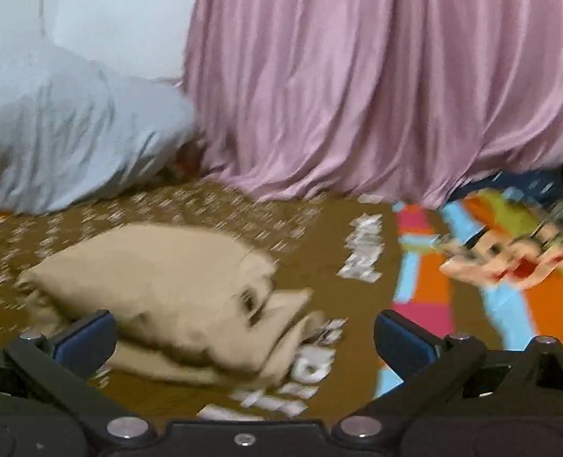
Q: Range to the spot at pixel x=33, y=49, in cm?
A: 86.6 cm.
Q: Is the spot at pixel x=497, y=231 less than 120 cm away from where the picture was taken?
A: Yes.
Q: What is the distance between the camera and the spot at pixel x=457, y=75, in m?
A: 1.338 m.
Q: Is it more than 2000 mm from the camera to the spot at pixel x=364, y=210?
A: No.
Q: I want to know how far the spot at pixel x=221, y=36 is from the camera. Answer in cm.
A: 140.6 cm.
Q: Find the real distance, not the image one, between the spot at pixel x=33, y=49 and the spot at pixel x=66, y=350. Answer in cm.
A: 112.7 cm.
